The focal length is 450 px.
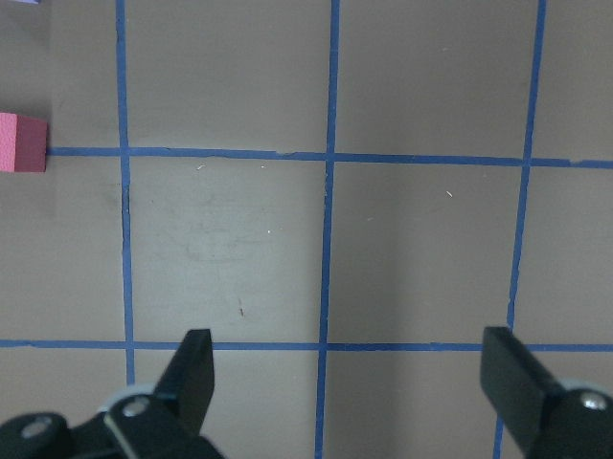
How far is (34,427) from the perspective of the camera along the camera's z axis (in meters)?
0.091

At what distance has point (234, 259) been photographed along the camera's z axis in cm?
54.9

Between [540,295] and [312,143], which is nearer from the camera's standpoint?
[312,143]

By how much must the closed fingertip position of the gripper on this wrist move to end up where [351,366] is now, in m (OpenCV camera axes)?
(0.036, 0.141, 0.419)

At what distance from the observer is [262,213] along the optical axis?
541 millimetres

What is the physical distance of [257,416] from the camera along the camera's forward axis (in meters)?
0.583

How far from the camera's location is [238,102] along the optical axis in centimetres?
51.9

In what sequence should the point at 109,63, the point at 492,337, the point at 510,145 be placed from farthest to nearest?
the point at 510,145
the point at 109,63
the point at 492,337

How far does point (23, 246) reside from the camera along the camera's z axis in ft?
1.751

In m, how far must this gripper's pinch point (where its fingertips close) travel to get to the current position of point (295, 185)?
0.390

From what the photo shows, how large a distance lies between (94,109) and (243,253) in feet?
0.784

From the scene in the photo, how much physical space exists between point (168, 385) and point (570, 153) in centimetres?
57.4

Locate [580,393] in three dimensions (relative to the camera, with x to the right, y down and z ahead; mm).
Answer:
(62, 38, 103)

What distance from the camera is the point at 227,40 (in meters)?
0.507

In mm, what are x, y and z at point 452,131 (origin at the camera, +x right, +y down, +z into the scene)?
(165, -116, 535)

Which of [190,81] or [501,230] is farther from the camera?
[501,230]

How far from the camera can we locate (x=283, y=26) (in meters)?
0.508

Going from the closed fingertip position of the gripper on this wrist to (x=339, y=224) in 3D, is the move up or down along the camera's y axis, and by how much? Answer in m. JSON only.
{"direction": "up", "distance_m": 0.043}

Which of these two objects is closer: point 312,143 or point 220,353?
point 312,143

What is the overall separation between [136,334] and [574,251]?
56.2cm

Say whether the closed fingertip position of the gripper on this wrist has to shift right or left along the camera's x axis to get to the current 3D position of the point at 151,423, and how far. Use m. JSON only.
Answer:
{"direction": "left", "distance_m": 0.045}

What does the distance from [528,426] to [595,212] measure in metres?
0.545

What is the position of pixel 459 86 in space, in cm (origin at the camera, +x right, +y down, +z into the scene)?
(17.1, -16.7, 52.7)

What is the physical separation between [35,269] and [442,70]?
0.539m

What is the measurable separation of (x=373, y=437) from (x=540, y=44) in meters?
0.534

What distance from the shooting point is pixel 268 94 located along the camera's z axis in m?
0.519

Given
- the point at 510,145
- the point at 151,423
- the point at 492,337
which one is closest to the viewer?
the point at 151,423
